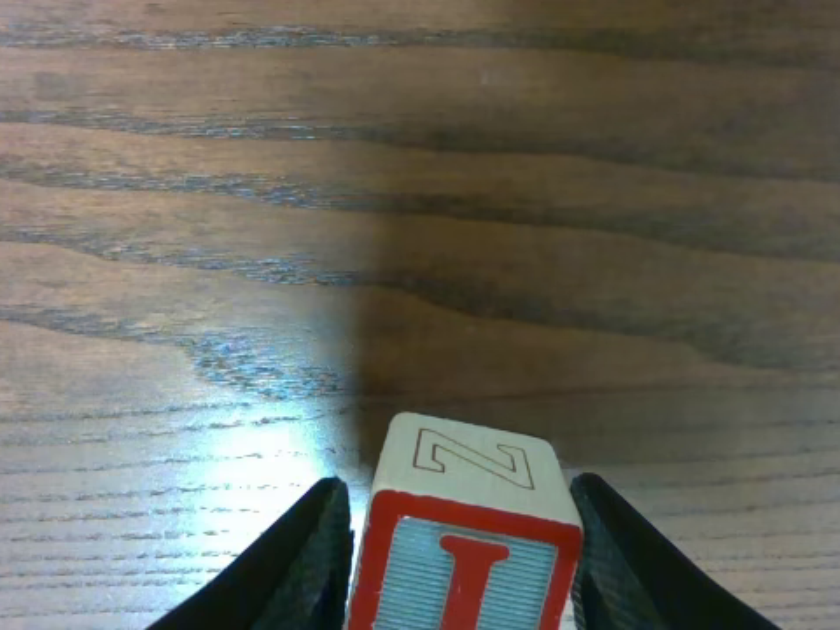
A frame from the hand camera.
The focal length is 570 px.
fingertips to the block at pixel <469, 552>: 1.8cm
